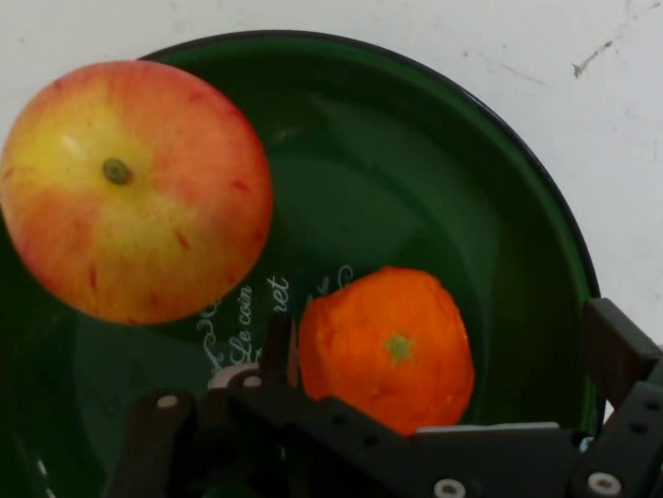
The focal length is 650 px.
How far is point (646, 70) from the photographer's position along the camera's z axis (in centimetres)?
26.8

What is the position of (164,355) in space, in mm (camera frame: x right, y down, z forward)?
(-63, 40, 244)

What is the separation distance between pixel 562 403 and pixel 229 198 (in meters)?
0.13

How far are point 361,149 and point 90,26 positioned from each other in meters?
0.13

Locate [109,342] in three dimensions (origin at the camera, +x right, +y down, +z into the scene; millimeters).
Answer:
(-83, 35, 245)

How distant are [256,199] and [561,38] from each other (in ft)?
0.52

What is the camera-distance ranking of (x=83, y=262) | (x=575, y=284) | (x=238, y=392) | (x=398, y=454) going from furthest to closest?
1. (x=575, y=284)
2. (x=83, y=262)
3. (x=238, y=392)
4. (x=398, y=454)

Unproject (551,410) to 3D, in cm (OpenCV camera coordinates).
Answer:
(7.4, 5.5, 22.0)

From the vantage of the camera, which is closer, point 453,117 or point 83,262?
point 83,262

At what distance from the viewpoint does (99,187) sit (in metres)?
0.18

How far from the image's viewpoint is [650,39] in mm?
271

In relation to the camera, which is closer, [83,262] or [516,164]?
[83,262]

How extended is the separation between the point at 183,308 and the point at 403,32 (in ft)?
0.50

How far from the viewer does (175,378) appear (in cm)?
24.2

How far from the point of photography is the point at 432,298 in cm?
20.2

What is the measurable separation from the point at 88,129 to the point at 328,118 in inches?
3.87

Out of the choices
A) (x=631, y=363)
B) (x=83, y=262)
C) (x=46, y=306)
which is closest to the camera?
(x=631, y=363)

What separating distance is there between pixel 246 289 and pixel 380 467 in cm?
15.6

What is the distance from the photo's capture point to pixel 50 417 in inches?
9.23

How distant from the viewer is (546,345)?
0.23 metres

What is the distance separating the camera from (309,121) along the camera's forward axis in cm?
25.7

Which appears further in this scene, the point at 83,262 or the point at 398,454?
the point at 83,262

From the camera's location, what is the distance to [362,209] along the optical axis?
25.5 cm
